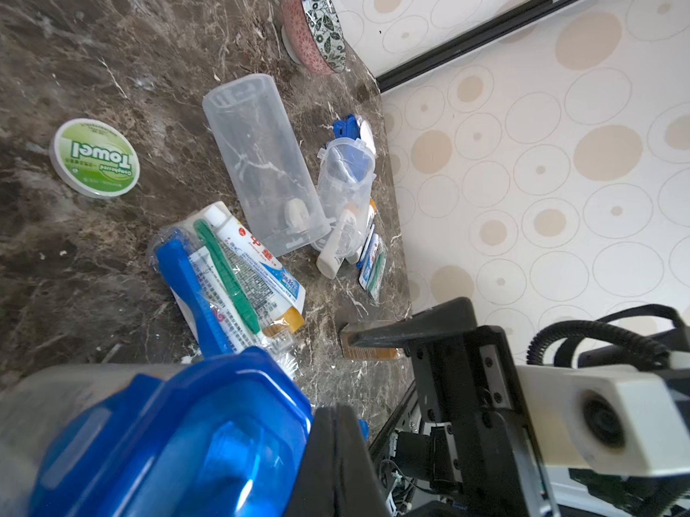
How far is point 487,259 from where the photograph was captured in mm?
732

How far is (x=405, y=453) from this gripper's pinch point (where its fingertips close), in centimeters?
47.8

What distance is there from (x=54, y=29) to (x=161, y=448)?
0.817 feet

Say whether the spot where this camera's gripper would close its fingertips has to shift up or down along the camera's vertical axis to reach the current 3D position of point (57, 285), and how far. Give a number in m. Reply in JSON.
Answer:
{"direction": "up", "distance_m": 0.036}

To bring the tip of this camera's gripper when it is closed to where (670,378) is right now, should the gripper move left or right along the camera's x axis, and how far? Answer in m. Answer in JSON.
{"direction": "right", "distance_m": 0.124}

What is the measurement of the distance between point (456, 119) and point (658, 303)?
1.821 feet

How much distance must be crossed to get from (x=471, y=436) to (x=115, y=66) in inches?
13.66

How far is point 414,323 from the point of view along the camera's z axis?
0.181m

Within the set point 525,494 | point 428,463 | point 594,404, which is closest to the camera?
point 594,404

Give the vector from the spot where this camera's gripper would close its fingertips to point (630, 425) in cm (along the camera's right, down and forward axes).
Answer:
(11.2, 0.9, 1.9)

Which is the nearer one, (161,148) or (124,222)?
(124,222)

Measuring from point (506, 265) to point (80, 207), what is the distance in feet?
2.537

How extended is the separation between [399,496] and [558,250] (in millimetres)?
579

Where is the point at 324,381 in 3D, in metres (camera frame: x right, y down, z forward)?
(-0.028, 0.149, 0.375)

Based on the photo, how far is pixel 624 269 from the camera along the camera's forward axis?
622mm

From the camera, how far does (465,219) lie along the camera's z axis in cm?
75.1

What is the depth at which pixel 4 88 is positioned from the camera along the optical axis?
0.492 feet

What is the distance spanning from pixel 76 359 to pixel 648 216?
0.887 meters

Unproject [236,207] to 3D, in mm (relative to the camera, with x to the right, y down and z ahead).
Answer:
(-111, -49, 289)

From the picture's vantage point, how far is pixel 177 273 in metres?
0.187

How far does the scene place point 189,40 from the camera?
262 mm

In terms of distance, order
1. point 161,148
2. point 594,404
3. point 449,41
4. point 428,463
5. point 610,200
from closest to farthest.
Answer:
point 594,404, point 161,148, point 428,463, point 610,200, point 449,41

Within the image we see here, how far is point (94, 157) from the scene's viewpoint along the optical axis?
0.175 meters

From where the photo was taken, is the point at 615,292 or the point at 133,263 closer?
the point at 133,263

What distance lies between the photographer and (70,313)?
0.162 meters

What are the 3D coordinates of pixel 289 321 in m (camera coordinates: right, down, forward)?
(-0.047, 0.049, 0.241)

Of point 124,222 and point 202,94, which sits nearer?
point 124,222
